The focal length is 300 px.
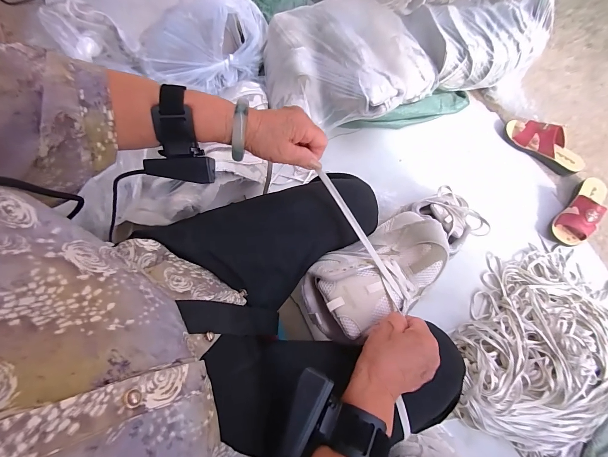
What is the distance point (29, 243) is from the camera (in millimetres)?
180

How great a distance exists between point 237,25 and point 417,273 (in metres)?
0.750

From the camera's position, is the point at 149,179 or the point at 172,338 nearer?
the point at 172,338

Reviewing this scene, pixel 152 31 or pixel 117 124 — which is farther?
pixel 152 31

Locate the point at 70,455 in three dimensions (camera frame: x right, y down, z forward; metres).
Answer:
(-0.112, 0.109, 0.143)

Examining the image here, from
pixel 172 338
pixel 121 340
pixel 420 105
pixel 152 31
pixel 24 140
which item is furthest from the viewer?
pixel 420 105

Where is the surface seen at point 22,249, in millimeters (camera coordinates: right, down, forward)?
(-162, 12, 172)

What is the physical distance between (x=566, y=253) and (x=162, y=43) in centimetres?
120.4

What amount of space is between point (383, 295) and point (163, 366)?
260 millimetres

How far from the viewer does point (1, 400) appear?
0.441ft

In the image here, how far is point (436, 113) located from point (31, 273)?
1014mm

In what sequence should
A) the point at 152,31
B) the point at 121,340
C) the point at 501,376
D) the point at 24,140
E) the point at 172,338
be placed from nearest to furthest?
1. the point at 121,340
2. the point at 172,338
3. the point at 24,140
4. the point at 501,376
5. the point at 152,31

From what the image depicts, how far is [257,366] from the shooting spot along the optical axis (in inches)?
12.47

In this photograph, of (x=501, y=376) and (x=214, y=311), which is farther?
(x=501, y=376)

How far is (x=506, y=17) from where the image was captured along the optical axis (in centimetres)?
82.4

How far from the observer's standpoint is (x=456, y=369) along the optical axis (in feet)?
1.275

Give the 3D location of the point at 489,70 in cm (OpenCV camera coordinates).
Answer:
(52.5, -44.7, 84.6)

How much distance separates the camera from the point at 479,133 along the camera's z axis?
36.54 inches

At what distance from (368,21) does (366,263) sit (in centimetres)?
72.6

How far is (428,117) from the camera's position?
92.0 centimetres

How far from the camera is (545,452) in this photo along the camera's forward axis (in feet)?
2.157

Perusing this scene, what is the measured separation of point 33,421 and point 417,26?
3.822ft

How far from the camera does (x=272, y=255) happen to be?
0.380 m
